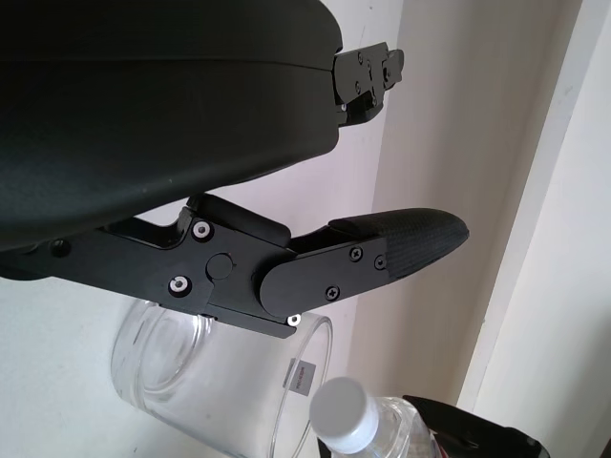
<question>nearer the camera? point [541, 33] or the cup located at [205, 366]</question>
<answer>The cup located at [205, 366].</answer>
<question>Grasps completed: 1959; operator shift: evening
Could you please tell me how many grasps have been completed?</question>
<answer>So far, 1959 grasps have been completed.</answer>
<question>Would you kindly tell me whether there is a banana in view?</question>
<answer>No, I'm afraid there is no banana in view.</answer>
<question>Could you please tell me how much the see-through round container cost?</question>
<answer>Sorry, I can't tell its price.</answer>
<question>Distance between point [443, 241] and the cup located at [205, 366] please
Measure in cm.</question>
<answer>Around 15.1 centimeters.</answer>
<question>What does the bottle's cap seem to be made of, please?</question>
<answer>It seems to be plastic.</answer>
